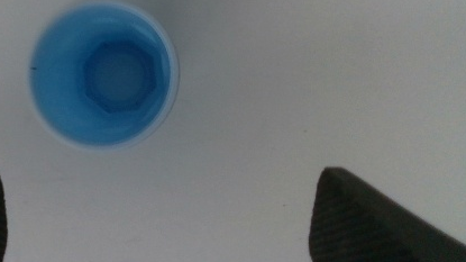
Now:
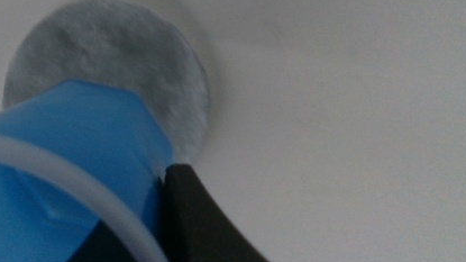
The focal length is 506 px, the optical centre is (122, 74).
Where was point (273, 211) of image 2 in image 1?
out of view
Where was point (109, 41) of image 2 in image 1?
out of view
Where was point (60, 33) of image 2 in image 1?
out of view
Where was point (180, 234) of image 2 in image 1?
on the gripper
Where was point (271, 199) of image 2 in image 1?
out of view
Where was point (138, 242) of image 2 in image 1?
on the gripper
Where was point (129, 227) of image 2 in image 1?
on the gripper
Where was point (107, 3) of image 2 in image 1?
out of view
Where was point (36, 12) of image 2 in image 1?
out of view
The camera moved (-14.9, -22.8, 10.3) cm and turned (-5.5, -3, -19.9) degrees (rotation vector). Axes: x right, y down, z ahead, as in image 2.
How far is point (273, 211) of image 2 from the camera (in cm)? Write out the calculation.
Same point in image 1: out of view, so can't triangulate
Estimated depth ≈ 21.4 cm
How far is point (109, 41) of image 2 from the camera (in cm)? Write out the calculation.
Same point in image 1: out of view, so can't triangulate
Estimated depth ≈ 22.3 cm
